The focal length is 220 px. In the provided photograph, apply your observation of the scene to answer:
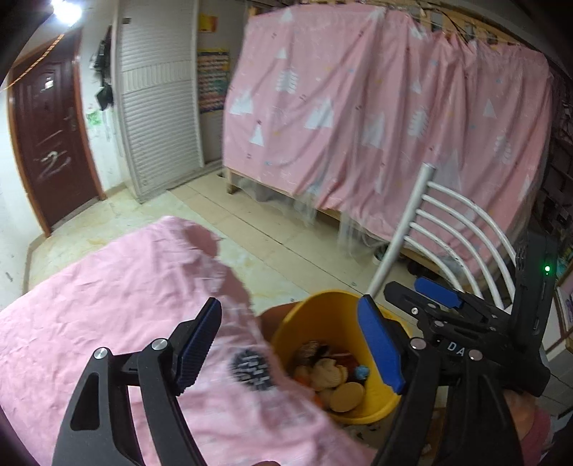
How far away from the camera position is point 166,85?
128.6cm

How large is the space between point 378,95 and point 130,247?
1.225 meters

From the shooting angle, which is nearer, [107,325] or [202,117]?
[107,325]

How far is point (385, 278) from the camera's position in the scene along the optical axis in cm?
54.7

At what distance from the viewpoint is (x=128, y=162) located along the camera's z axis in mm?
1416

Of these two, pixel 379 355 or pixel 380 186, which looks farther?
pixel 380 186

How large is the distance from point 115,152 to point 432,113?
2.695 metres

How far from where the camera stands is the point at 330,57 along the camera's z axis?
0.881 meters

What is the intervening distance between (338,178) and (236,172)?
2.741ft

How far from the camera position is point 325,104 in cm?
103.7

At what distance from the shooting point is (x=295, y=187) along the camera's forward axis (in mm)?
1344

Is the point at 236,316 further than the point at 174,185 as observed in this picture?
No

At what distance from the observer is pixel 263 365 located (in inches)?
7.22

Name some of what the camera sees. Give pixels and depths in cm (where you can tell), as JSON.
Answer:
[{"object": "pink bed curtain", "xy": [376, 118], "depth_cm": 96.4}, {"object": "yellow bin", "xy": [304, 319], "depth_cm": 38.8}, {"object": "cream disc", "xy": [346, 396], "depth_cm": 37.0}, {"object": "black speckled ball", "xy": [251, 369], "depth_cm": 17.3}, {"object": "pink cloth", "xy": [90, 305]}]

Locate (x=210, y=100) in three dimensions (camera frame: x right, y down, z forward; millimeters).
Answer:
(-774, -1422, 1750)

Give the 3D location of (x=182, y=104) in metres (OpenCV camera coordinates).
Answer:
(-0.950, -1.256, 1.515)

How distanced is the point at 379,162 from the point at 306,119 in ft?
1.592

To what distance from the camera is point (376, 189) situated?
3.686 feet
